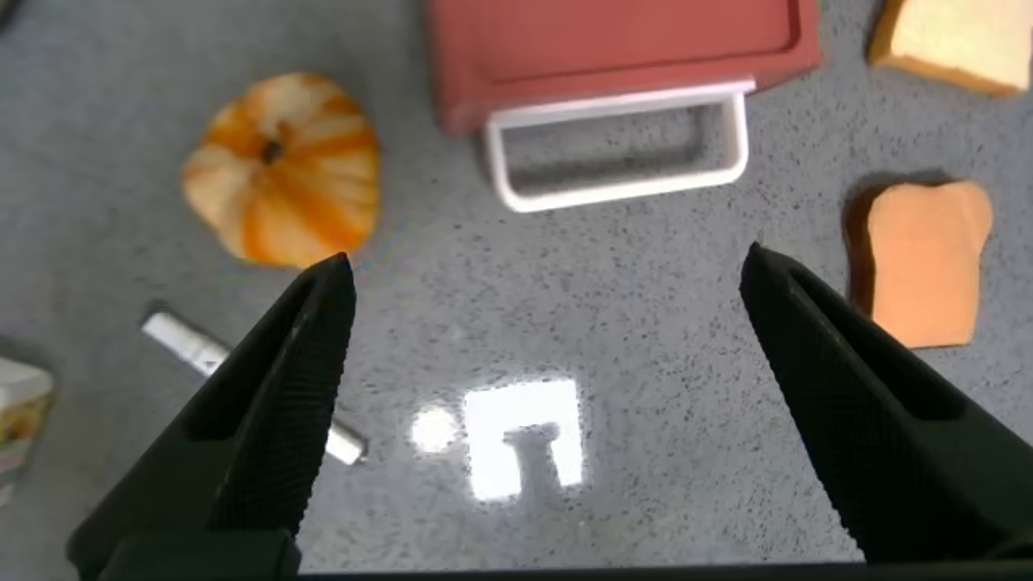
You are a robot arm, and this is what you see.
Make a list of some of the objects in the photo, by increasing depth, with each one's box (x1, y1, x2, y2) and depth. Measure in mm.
- red box with white handle: [428, 0, 822, 211], 245 mm
- orange and white pumpkin: [184, 73, 379, 268], 268 mm
- white marker: [142, 311, 366, 465], 297 mm
- toy bread slice: [851, 182, 993, 349], 347 mm

